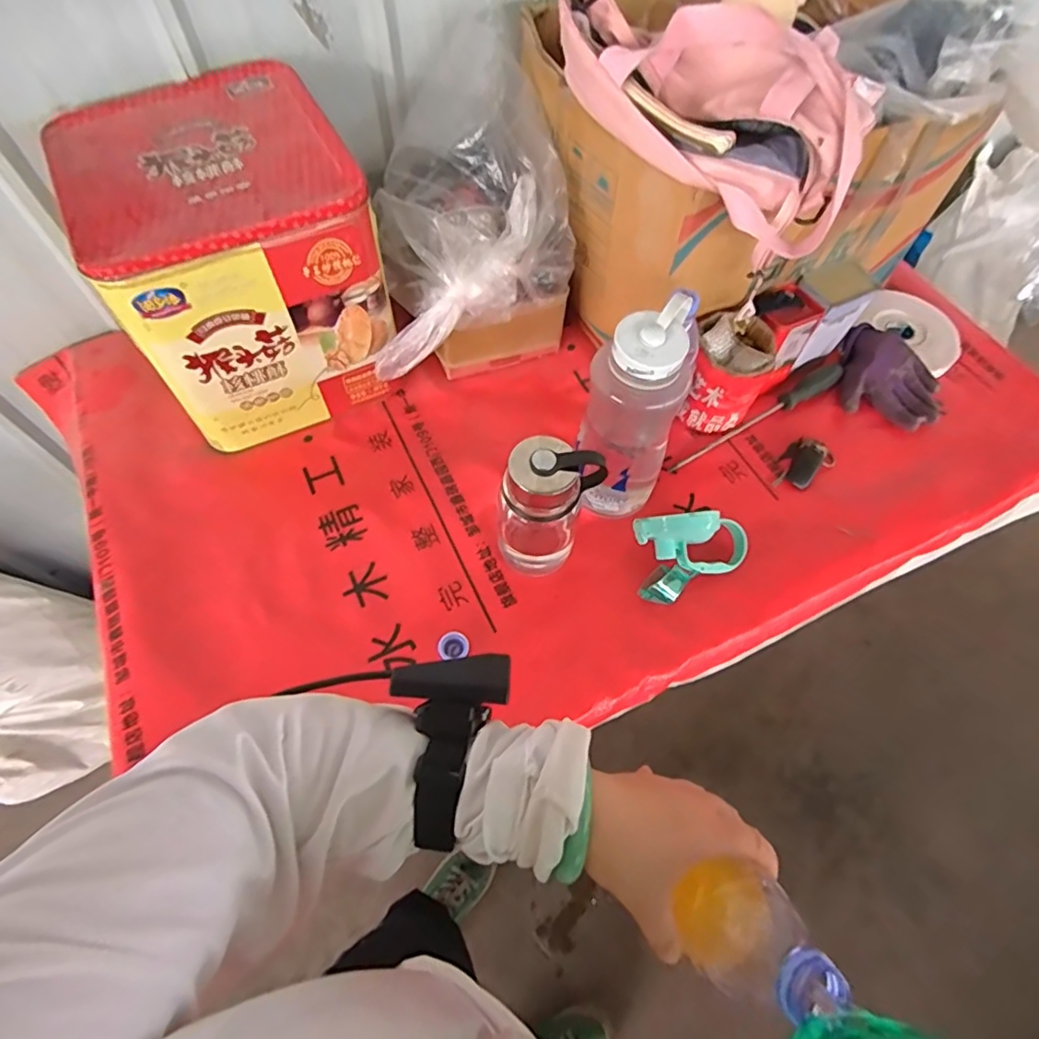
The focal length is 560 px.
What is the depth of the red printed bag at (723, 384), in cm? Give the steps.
Edge pixels: (750, 316), (719, 434)
Real span ≈ 15.4 cm
Span in pixels = sqrt((750 - 719)^2 + (434 - 316)^2) = 122 px
Depth = focal length * real span / span in pixels = 560 * 15.4 / 122 = 70.7 cm
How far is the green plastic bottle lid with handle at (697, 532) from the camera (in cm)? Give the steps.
Edge pixels: (635, 539), (748, 540)
Real span ≈ 12.4 cm
Span in pixels = sqrt((748 - 635)^2 + (540 - 539)^2) = 113 px
Depth = focal length * real span / span in pixels = 560 * 12.4 / 113 = 61.5 cm
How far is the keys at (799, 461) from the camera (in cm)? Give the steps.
Edge pixels: (774, 485), (820, 442)
Real span ≈ 8.2 cm
Span in pixels = sqrt((820 - 774)^2 + (485 - 442)^2) = 63 px
Depth = focal length * real span / span in pixels = 560 * 8.2 / 63 = 72.9 cm
